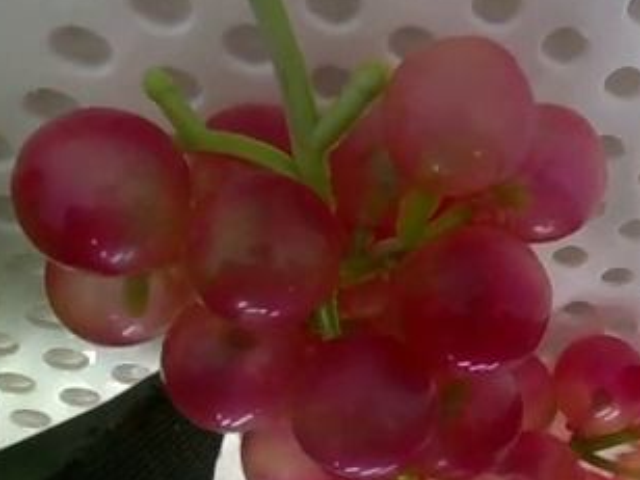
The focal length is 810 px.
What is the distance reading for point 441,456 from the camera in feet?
0.327

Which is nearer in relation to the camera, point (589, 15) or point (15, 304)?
point (589, 15)

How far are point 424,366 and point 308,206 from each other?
23 millimetres

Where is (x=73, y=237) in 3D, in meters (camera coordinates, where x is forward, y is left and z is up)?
(0.086, 0.024, 0.000)

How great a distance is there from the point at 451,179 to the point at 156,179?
0.100 feet

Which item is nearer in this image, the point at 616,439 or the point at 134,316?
the point at 134,316

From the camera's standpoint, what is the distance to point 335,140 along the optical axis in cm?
9.2

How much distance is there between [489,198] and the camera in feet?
0.302

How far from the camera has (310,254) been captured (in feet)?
0.279

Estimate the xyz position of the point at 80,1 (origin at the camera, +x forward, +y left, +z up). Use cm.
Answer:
(10.2, 2.8, 2.9)

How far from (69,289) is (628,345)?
0.099 metres

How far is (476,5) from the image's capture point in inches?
3.98

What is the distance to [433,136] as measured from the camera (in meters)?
0.082

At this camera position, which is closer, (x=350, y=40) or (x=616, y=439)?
(x=350, y=40)

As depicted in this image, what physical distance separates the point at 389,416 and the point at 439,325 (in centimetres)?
1.2

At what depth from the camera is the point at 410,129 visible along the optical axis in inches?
3.28

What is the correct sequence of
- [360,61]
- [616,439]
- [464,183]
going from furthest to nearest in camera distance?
[616,439] > [360,61] > [464,183]

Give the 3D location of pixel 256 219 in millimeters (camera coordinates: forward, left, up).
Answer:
(84, 6, 2)

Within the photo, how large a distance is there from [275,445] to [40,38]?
5.9 centimetres

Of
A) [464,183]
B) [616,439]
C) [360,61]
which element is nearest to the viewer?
[464,183]

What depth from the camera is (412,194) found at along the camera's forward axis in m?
0.089

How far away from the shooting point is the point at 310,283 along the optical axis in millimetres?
86

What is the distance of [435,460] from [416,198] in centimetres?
3.4
